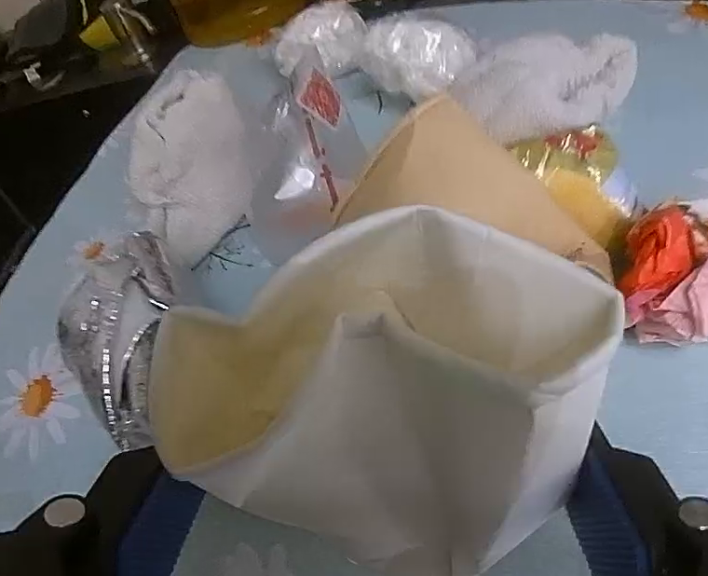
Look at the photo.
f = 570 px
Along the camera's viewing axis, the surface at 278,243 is 23.0 cm out.
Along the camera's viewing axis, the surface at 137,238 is 19.6 cm out.
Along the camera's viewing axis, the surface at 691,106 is 22.5 cm out.
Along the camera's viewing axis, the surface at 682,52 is 24.9 cm out.
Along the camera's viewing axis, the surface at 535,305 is 8.8 cm out.
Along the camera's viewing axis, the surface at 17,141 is 55.5 cm out.
